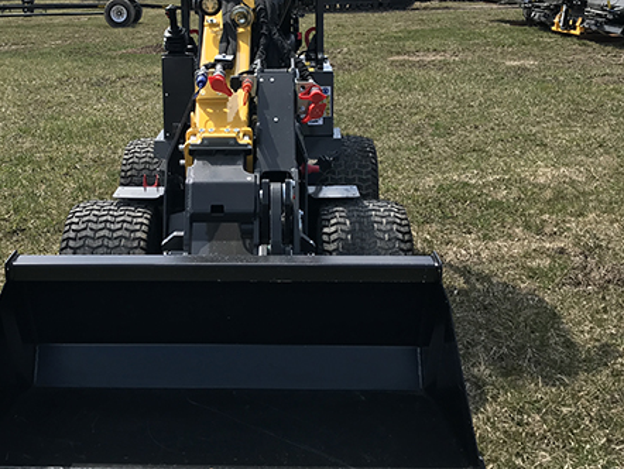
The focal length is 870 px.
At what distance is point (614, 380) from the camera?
3551 millimetres

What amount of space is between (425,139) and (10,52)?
948cm

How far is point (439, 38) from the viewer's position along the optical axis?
604 inches

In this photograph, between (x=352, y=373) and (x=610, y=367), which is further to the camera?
(x=610, y=367)

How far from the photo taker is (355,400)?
2.85 meters

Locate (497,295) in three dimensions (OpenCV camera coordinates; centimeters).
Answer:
(89, 29, 434)

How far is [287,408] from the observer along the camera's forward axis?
110 inches

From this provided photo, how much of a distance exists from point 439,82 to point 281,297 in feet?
26.3

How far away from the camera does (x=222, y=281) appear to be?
2778mm

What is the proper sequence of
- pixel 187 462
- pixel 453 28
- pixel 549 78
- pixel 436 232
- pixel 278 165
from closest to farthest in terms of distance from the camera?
pixel 187 462 < pixel 278 165 < pixel 436 232 < pixel 549 78 < pixel 453 28

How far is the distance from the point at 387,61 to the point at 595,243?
7902 millimetres

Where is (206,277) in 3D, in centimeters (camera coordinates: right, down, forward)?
(-33, 13, 268)

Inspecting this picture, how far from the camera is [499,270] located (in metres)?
4.65

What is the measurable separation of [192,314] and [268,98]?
1.19 m

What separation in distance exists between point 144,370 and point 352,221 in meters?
1.13

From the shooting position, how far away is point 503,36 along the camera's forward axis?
15587mm

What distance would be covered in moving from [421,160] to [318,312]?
4108mm

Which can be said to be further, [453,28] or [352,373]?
[453,28]

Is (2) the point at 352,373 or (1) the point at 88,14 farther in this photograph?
(1) the point at 88,14

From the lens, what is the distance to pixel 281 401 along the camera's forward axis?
9.32ft

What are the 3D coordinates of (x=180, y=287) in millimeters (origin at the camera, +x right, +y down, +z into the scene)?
(-443, 178, 2905)

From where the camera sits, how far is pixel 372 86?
10.3 meters

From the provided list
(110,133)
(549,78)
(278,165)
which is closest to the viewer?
(278,165)
